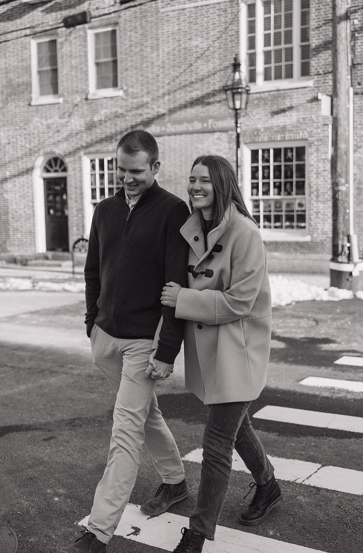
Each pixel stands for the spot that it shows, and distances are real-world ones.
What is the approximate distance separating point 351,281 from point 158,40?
9.12 m

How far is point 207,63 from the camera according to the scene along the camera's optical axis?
652 inches

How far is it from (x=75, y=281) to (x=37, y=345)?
680 cm

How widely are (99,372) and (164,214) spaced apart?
414 centimetres

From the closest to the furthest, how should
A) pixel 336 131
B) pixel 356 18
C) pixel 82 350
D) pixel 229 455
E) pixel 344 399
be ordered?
pixel 229 455, pixel 344 399, pixel 82 350, pixel 336 131, pixel 356 18

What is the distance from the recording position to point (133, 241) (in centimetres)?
333

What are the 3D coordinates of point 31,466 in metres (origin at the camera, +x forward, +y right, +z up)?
(4.50, -1.05, -1.33)

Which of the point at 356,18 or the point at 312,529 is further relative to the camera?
the point at 356,18

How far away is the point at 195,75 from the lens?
1677 cm

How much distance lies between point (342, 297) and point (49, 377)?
6.48m

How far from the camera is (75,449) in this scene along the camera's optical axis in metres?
4.79

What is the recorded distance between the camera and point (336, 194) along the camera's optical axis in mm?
12266

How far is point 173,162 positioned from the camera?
17469 millimetres

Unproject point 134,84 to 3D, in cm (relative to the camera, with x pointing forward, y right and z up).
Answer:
(1789, -132, 535)

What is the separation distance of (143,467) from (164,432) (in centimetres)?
90

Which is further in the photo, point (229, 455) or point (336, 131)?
point (336, 131)

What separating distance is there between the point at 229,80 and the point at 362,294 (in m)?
7.13

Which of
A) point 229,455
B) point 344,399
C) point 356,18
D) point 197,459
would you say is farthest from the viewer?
point 356,18

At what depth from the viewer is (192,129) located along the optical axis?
16984mm

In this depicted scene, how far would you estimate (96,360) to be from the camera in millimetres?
3545

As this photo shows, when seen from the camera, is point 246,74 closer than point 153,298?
No

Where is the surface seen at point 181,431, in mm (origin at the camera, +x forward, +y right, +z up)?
(5160, -3, -1242)

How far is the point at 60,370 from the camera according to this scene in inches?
286
